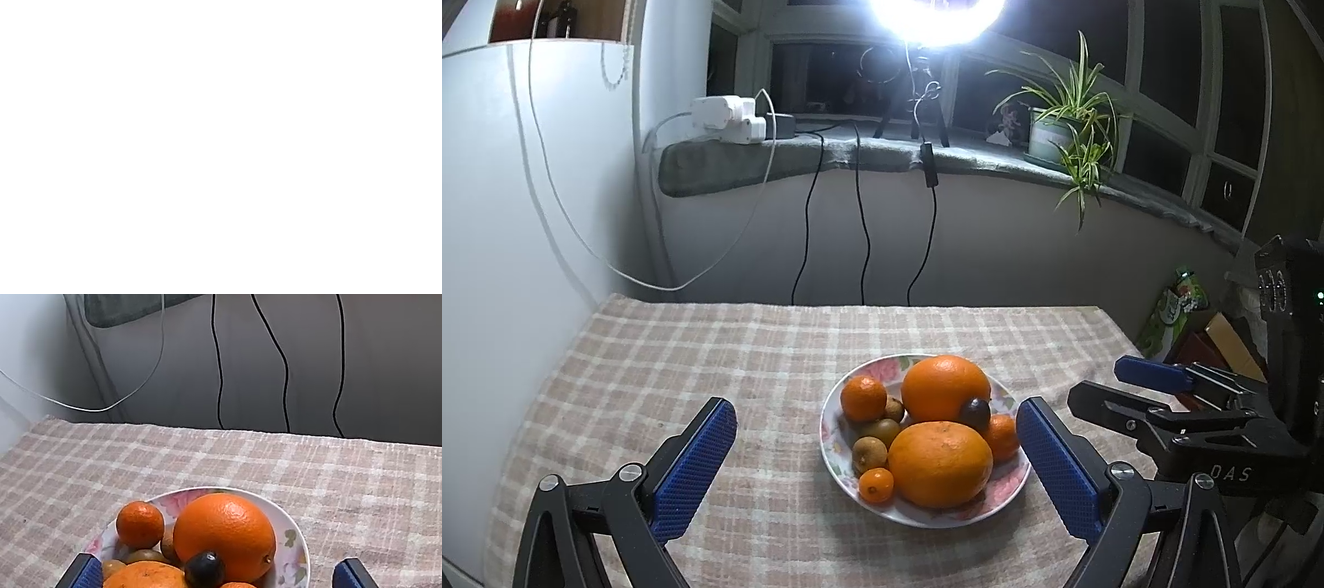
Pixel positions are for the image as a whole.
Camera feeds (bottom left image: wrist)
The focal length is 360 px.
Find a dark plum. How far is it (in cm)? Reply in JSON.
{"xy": [205, 572], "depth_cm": 20.8}
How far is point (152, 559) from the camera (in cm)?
26.7
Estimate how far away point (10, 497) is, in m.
0.433
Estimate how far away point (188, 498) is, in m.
0.316
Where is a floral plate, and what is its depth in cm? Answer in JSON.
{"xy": [291, 559], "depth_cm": 24.4}
